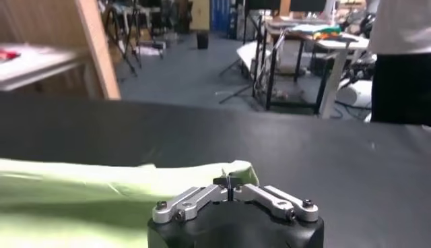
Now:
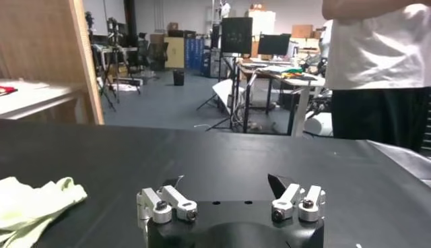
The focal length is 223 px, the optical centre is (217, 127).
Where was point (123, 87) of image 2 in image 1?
[146, 50]
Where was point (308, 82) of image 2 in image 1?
[346, 44]
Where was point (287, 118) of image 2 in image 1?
[317, 86]
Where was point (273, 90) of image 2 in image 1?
[304, 54]
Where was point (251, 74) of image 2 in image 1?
[278, 35]
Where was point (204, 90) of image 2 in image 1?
[228, 54]
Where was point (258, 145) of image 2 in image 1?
[268, 129]
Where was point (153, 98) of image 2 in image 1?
[175, 63]
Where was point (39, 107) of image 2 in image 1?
[40, 74]
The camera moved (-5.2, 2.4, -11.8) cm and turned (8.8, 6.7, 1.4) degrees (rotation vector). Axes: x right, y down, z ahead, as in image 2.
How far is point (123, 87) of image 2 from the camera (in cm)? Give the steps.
Same point in image 1: (146, 50)
Lens distortion: small
Corrected for the turn = (146, 50) rotated by (-8.8, -6.7, -1.4) degrees = (118, 86)
Disparity in x = 118 - 123 = -5 px, too small to triangulate
Estimated depth: about 456.4 cm
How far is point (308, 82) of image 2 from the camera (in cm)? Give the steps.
Same point in image 1: (346, 44)
Lens distortion: small
Corrected for the turn = (346, 44) rotated by (-8.8, -6.7, -1.4) degrees = (307, 82)
Disparity in x = 307 - 308 = -1 px, too small to triangulate
Estimated depth: about 142.6 cm
